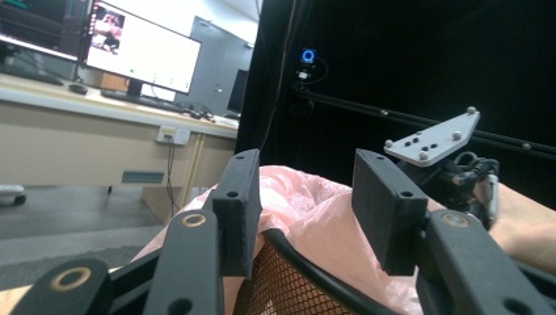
A string stretched from the point at 353,51 to the point at 186,122 would measure 94 cm.
In the real scene, the point at 218,26 and the point at 213,68 are separated by 67 cm, point to point.
Seen from the camera, the point at 213,68 lies at a depth of 472 cm.
The z-distance from the camera to the point at 290,164 is 161 cm.
The point at 227,133 sits 174 cm from the camera.
The point at 353,51 lies at roughly 138 cm from the camera.
The point at 517,33 has a depth from the camera of 94 cm.
In camera coordinates, the point at 218,26 has a depth of 461 cm.
